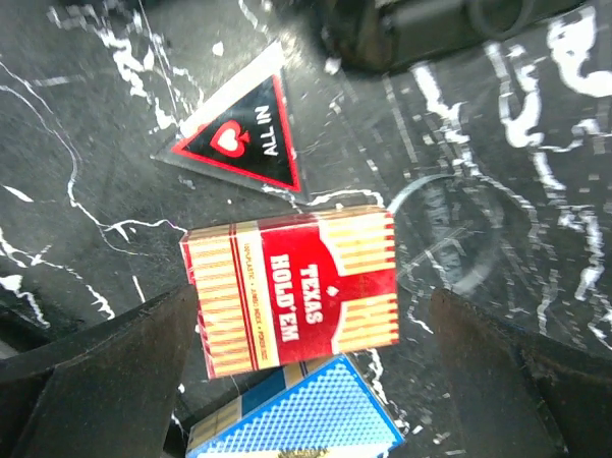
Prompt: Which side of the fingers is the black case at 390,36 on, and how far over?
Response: 3.0 centimeters to the right.

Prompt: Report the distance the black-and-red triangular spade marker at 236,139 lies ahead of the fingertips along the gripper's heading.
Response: 6.1 centimeters.

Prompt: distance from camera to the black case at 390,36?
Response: 15.4 centimeters.

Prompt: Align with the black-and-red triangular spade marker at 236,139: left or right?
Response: Left.

